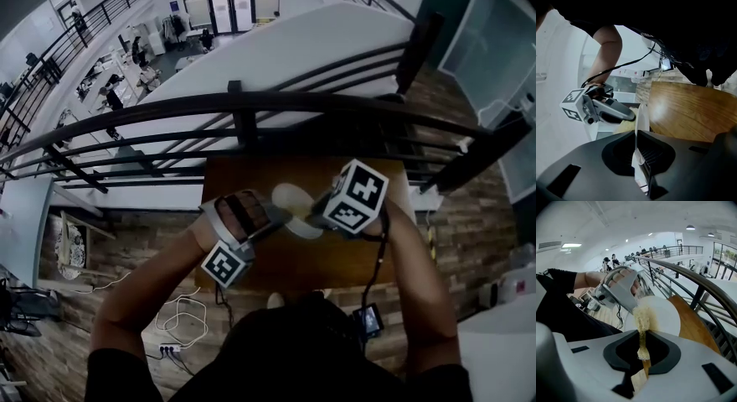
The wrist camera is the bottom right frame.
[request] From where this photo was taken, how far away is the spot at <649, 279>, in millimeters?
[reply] 2099 millimeters
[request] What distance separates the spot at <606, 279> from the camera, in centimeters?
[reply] 14.5 centimeters
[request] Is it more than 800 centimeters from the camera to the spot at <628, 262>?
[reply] no
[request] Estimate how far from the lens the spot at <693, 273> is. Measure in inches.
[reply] 13.6 inches
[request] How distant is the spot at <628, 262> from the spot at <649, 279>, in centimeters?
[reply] 218.7 centimeters
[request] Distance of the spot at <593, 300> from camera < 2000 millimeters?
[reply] no
